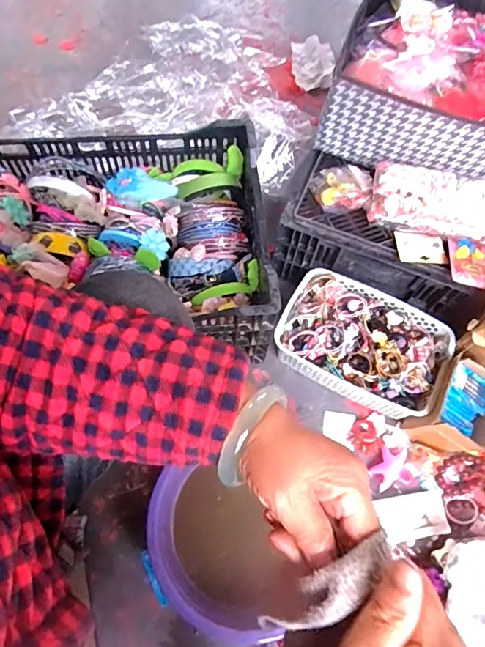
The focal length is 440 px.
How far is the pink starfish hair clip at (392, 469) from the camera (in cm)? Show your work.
Edge pixels: (409, 444), (372, 490)
Physical size: about 10.3 cm
Size in pixels = sqrt((409 - 372)^2 + (490 - 444)^2) = 59 px
Distance = focal length * physical size / size in pixels = 440 * 10.3 / 59 = 76.8 cm
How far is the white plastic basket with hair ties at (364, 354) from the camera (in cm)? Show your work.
Edge pixels: (284, 307), (436, 379)
Physical size: about 31.1 cm
Size in pixels = sqrt((436 - 284)^2 + (379 - 307)^2) = 168 px
Distance = focal length * physical size / size in pixels = 440 * 31.1 / 168 = 81.5 cm
